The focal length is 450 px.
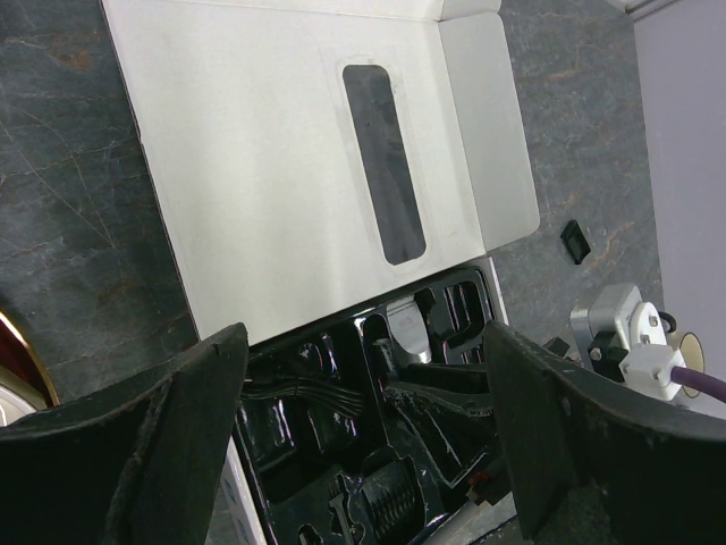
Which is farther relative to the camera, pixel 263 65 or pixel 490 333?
pixel 263 65

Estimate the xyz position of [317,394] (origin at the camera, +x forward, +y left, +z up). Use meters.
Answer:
(0.319, 0.038, -0.086)

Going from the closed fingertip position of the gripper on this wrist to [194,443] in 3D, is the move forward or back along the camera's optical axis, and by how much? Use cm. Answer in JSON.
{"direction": "back", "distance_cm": 4.7}

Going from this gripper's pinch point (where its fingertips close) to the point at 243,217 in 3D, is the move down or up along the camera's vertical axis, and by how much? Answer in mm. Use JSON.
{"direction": "up", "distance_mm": 54}

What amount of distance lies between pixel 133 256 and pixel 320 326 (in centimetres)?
13.3

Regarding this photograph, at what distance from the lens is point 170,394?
0.091 metres

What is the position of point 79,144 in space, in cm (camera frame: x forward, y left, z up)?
(27.9, 18.4, 8.2)

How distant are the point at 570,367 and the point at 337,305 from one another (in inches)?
8.75

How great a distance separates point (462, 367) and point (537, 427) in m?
0.230

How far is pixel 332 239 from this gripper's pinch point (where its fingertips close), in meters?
0.169

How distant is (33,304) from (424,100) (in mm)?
313

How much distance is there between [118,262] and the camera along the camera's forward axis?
0.944 ft

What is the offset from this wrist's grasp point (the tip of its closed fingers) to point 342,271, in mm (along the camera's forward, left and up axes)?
(165, 18, 21)

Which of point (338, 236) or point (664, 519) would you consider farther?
point (338, 236)

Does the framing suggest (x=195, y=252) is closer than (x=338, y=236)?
Yes

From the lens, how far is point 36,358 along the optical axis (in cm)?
24.5

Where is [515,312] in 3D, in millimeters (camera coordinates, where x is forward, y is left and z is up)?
(525, -172, -45)

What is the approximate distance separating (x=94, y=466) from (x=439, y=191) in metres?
0.340

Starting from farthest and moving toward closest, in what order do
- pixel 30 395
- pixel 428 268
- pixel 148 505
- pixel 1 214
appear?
pixel 428 268 → pixel 1 214 → pixel 30 395 → pixel 148 505

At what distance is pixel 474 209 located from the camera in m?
0.400

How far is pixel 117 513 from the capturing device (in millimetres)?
72

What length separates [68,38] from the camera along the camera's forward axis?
279mm

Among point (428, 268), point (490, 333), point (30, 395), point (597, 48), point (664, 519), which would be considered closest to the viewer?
point (664, 519)

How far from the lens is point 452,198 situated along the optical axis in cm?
38.4

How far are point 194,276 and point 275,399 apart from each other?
104 millimetres

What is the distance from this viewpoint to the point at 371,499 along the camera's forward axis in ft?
1.080

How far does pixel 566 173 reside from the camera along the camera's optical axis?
0.611 m
